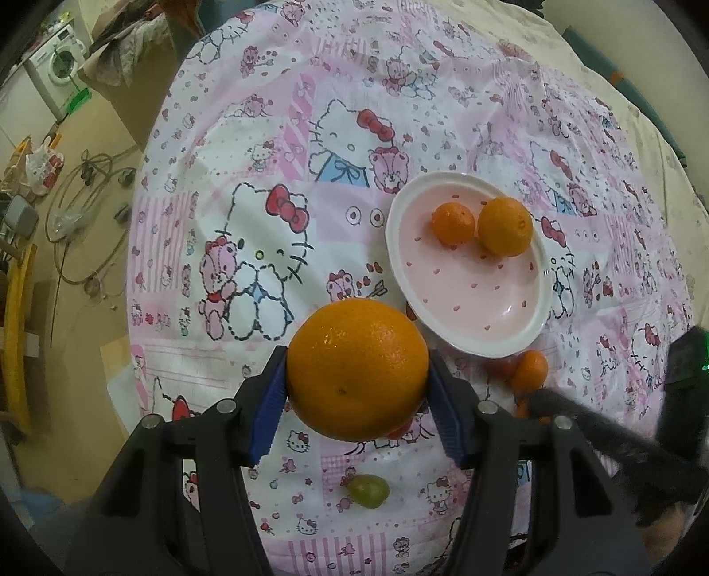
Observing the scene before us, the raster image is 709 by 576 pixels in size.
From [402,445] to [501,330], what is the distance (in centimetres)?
14.2

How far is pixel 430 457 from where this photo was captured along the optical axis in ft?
0.65

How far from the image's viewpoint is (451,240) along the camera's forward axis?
250mm

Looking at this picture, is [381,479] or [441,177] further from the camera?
[441,177]

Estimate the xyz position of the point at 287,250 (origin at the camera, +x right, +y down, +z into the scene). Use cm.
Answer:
(-5.5, -2.8, 21.6)

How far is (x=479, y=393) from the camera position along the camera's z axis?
0.23 metres

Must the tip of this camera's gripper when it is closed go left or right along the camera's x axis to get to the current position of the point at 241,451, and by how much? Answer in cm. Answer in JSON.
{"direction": "left", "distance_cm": 3.1}

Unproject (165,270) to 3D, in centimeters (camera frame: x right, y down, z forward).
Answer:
(-18.7, -1.4, 22.0)

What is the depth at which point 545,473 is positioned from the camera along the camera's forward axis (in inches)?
1.98

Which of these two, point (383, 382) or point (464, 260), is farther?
point (464, 260)

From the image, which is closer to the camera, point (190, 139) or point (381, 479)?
point (381, 479)

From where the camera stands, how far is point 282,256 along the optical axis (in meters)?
0.21

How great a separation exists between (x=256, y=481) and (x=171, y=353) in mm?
130

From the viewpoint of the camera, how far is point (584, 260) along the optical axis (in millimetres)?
275

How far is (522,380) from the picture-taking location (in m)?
0.21

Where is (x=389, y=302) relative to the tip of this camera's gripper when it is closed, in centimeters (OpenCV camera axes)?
(2.9, -1.9, 10.0)

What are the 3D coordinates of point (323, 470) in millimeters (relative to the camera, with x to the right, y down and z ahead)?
(-25, 144, 175)

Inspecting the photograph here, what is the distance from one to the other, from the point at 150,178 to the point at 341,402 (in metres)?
0.29

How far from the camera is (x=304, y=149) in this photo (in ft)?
0.81

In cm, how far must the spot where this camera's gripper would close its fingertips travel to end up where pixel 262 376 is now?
5.1

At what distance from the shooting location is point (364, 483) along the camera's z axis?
6.58 inches

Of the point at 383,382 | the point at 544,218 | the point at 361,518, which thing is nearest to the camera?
the point at 383,382

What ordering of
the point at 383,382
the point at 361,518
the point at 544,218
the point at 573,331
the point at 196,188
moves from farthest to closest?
the point at 544,218, the point at 573,331, the point at 196,188, the point at 361,518, the point at 383,382

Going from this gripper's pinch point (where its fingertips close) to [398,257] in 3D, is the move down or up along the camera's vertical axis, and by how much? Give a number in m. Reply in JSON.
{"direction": "up", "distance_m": 0.058}

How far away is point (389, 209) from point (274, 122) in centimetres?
15.5

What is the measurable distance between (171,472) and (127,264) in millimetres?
249

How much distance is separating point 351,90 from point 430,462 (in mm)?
423
